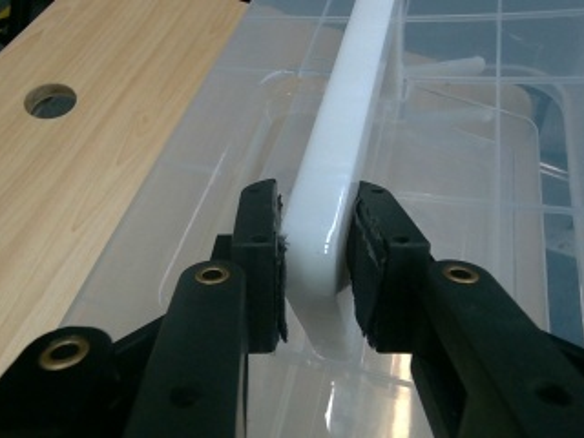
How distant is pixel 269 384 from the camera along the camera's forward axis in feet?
0.963

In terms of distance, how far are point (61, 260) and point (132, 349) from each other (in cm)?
30.0

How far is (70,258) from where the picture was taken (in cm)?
32.2

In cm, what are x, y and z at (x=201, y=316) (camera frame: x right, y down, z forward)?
(-1.5, 1.6, 6.6)

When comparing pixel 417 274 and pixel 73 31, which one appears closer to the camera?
pixel 417 274

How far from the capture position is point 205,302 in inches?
2.75

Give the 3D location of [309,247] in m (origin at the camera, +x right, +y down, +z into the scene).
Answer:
(0.004, 0.007, 0.097)

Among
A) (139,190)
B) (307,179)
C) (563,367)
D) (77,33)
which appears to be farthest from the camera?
(77,33)

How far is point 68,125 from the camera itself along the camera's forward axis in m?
0.386

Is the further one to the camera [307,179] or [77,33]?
[77,33]

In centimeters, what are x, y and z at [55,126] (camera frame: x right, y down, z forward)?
(-23.3, -9.1, 38.3)

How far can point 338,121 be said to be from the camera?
125 millimetres

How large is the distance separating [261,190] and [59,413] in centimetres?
8.0

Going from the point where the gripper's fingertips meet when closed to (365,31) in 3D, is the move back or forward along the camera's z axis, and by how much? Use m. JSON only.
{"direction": "forward", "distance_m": 0.055}

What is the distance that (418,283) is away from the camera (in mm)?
83

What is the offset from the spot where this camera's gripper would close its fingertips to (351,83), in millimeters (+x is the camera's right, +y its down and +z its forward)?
(19, -43, 32)

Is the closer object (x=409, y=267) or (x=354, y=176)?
(x=409, y=267)

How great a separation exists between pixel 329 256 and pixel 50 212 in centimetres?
32.7

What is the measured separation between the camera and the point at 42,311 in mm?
299

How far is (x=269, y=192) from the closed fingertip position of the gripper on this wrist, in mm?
13

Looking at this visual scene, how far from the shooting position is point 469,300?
7.0 cm

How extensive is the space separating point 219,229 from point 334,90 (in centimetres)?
23.4

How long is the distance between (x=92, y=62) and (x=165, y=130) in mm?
127

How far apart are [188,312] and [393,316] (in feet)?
0.143

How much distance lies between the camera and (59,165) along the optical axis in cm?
36.3

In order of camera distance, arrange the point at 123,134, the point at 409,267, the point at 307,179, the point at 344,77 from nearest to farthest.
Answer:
the point at 409,267 < the point at 307,179 < the point at 344,77 < the point at 123,134

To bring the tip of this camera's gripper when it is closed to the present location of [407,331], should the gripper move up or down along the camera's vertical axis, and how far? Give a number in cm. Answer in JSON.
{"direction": "down", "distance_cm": 2.9}
